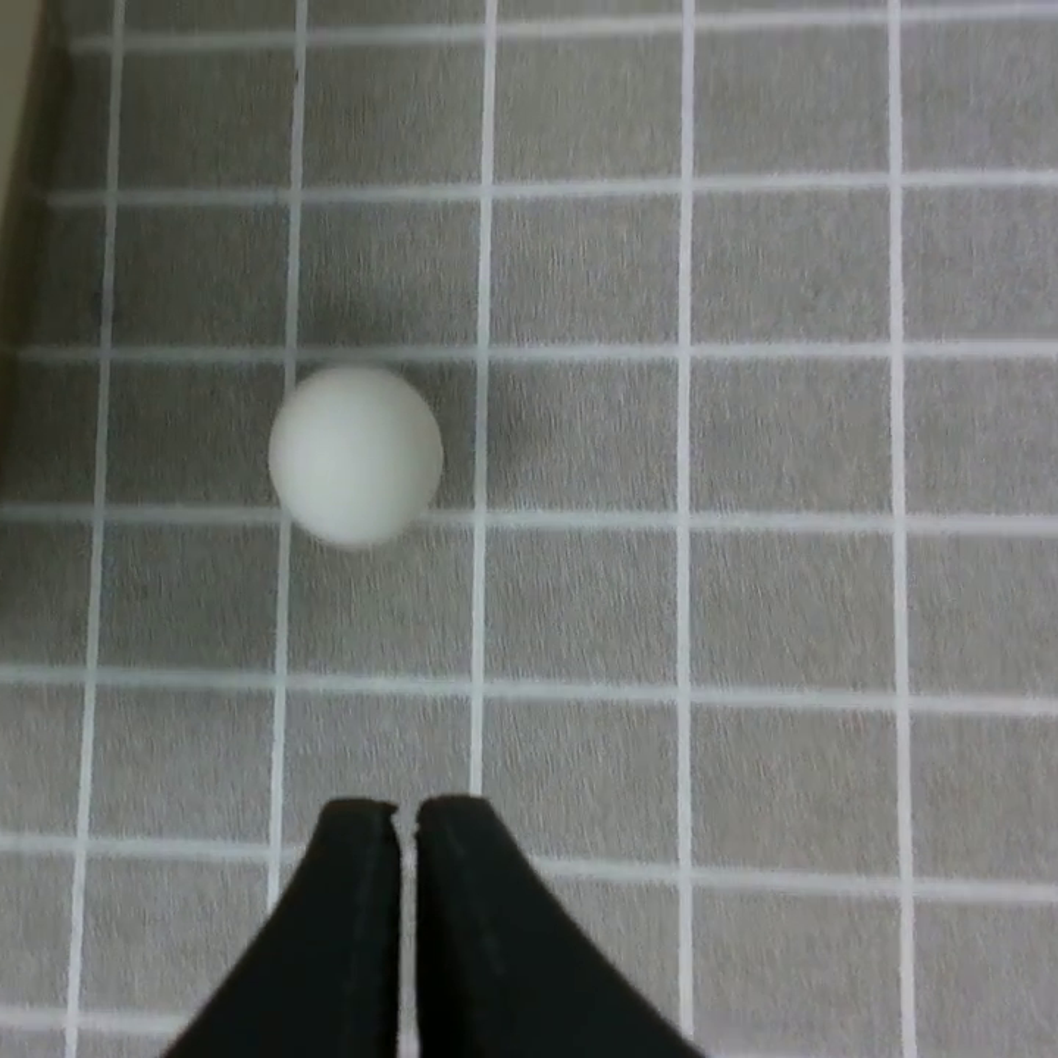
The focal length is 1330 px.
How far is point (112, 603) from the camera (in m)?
0.336
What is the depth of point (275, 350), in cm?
33.7
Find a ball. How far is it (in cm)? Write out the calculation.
Pixel: (359, 453)
Endpoints: (356, 368), (356, 548)
Apparent size = 548 − 368 = 180 px
Physical size ≈ 4.1 cm
Depth = focal length × physical size / apparent size = 1330 × 4.1 / 180 = 30.3 cm
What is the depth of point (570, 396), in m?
0.326
